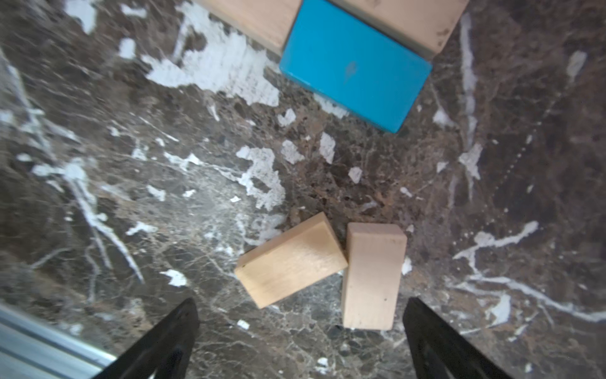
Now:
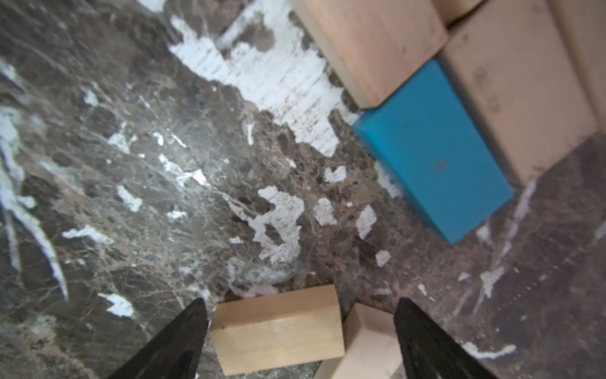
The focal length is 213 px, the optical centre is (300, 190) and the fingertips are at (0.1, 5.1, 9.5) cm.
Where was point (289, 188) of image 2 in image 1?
[257, 142]
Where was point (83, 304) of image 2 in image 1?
[154, 283]
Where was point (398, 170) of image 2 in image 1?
[321, 89]
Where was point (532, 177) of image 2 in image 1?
[442, 42]
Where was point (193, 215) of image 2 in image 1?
[199, 190]
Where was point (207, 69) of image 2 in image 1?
[172, 79]
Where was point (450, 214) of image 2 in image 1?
[382, 107]
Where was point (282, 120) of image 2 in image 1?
[232, 93]
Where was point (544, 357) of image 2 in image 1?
[580, 225]
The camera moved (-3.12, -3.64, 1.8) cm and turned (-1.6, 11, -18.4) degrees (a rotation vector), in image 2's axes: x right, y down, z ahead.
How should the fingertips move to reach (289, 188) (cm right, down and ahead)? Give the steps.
Same point in image 1: (257, 142)
Lens distortion: small
Without the rotation = (257, 142) rotated by (1.6, -11, 18.4) degrees = (232, 115)
Shift in y = 115 − 188 = -73 px
Pixels from centre = 115 − 190 = -75 px
Depth = (focal length × move down − pixels from centre × move ahead) / shift = (213 × (-3.64) − (-75) × 1.8) / (-73) = (-775.32 − (-135)) / (-73) = -640.32 / (-73) = 8.8 cm
Right of the camera = (x − centre x) × depth / focal length = (289 − 300) × 8.8 / 213 = -0.5 cm
Down from the camera = (y − centre y) × depth / focal length = (188 − 190) × 8.8 / 213 = -0.1 cm
From the fingertips = (right, down, depth) − fingertips = (-0.5, -0.1, 8.8) − (0.1, 5.1, 9.5) = (-0.6, -5.2, -0.7) cm
Between the fingers? no
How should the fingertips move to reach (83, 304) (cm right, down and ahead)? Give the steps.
Same point in image 1: (154, 283)
Lens distortion: small
Without the rotation = (154, 283) rotated by (1.6, -11, 18.4) degrees = (59, 226)
Shift in y = 226 − 304 = -78 px
Pixels from centre = 226 − 190 = 36 px
Depth = (focal length × move down − pixels from centre × move ahead) / shift = (213 × (-3.64) − 36 × 1.8) / (-78) = (-775.32 − 64.8) / (-78) = -840.12 / (-78) = 10.8 cm
Right of the camera ≈ -11.1 cm
Down from the camera ≈ 5.4 cm
From the fingertips = (right, down, depth) − fingertips = (-11.1, 5.4, 10.8) − (0.1, 5.1, 9.5) = (-11.2, 0.3, 1.3) cm
Between the fingers? no
